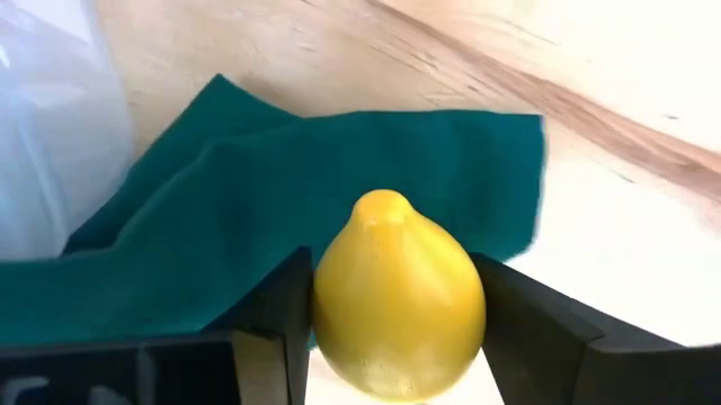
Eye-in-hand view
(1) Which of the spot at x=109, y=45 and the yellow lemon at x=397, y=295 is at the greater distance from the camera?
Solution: spot at x=109, y=45
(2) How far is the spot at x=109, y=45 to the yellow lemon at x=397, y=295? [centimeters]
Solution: 12.0
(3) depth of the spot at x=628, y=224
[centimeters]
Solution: 13.3
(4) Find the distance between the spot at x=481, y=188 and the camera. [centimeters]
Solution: 11.8
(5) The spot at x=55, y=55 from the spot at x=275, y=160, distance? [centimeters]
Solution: 8.0
